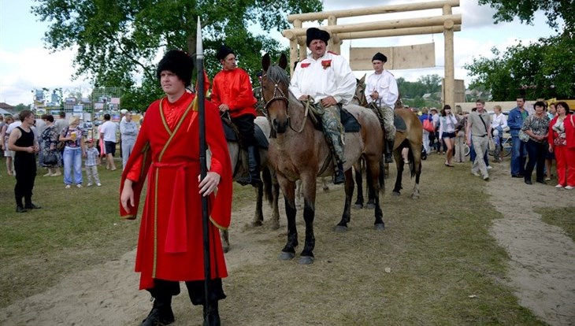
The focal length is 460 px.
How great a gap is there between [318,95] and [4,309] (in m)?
4.53

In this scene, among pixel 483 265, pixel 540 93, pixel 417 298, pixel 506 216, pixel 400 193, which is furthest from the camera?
pixel 540 93

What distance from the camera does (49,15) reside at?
24.4 m

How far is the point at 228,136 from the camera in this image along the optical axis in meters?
6.47

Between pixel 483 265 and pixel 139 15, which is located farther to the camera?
pixel 139 15

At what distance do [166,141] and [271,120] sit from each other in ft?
6.33

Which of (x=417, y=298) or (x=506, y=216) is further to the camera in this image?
(x=506, y=216)

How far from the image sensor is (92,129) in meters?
17.7

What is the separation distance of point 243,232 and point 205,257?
3.95m

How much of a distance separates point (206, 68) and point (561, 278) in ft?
65.4

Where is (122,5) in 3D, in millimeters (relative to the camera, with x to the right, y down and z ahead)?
(-8291, -7935, 22969)

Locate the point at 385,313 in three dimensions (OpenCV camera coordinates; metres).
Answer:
(0.91, 1.39, 4.22)

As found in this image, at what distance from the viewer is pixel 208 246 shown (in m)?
3.48

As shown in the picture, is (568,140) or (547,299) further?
(568,140)

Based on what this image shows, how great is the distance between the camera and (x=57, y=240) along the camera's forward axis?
23.9 ft

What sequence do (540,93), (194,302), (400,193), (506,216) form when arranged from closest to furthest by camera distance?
(194,302), (506,216), (400,193), (540,93)

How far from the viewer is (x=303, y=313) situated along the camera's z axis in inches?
168

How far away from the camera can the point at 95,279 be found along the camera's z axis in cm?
543

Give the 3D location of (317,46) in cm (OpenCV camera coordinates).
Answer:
(42, -164, 645)

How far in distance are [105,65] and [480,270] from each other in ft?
74.6

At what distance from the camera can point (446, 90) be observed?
13.3 metres

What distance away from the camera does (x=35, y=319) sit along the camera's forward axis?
14.3 ft

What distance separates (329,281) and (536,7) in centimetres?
2602
